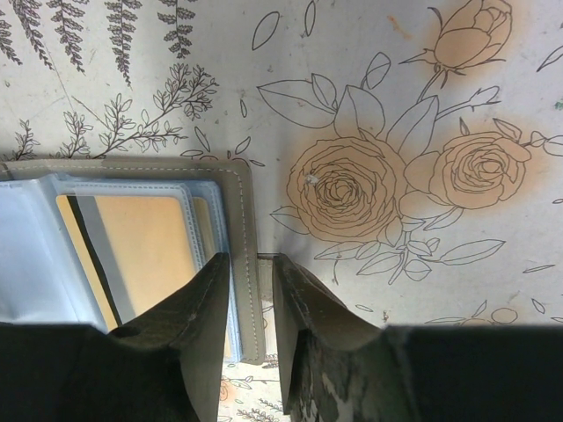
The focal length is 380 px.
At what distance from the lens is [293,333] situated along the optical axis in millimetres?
85

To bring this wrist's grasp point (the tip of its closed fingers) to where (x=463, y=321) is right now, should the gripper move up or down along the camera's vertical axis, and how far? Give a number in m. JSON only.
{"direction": "down", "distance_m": 0.023}

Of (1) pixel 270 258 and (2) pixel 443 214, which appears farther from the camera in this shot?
(1) pixel 270 258

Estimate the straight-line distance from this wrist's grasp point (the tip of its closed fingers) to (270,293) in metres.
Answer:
0.022

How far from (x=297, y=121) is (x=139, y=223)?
0.238 ft

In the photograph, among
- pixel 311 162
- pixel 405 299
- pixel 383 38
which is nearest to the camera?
pixel 383 38

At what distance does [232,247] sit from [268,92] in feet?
0.203

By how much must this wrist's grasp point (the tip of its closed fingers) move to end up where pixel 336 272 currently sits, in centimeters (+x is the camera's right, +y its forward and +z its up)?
(3.4, 0.3, -0.4)

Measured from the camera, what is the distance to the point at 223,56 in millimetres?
118

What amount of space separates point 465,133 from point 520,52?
2.4 centimetres

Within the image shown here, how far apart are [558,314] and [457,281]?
0.037 meters

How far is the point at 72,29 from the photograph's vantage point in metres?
0.121

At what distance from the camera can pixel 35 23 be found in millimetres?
122

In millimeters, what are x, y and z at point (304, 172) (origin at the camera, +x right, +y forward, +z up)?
(8, 132, 13)

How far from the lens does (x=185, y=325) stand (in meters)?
0.077

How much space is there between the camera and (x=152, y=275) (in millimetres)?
157

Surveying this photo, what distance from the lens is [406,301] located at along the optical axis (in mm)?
152

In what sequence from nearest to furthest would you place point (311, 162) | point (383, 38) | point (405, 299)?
point (383, 38) < point (311, 162) < point (405, 299)

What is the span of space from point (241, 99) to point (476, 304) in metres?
0.114

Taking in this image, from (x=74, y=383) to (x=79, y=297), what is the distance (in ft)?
0.530

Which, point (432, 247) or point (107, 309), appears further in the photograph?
point (107, 309)

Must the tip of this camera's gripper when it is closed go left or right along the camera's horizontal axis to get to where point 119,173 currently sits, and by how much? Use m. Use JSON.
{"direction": "left", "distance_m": 0.051}

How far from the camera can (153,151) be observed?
13.9 centimetres

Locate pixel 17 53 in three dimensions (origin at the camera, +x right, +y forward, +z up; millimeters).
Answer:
(-95, 128, 57)

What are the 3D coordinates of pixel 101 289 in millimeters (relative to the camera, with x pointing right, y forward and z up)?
(-82, 166, -36)

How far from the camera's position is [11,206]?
0.147 m

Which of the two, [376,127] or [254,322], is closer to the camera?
[376,127]
